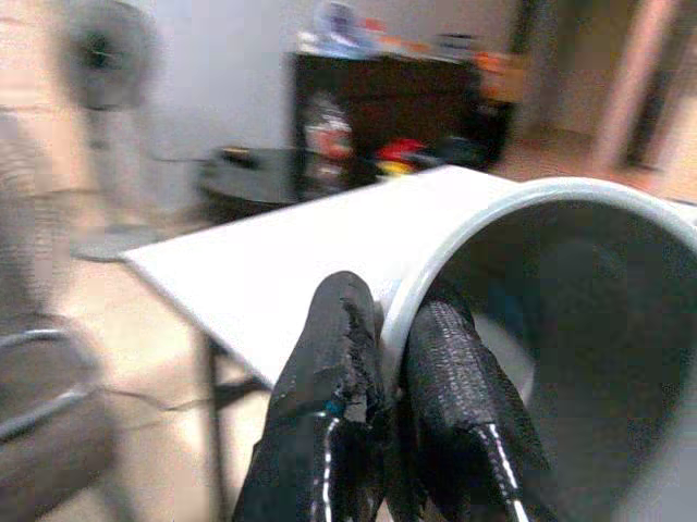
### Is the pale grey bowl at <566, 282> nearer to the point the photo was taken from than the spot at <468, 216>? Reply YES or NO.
NO.

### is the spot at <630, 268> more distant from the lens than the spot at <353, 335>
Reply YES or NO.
YES.

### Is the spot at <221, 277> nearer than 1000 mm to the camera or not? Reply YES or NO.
YES.

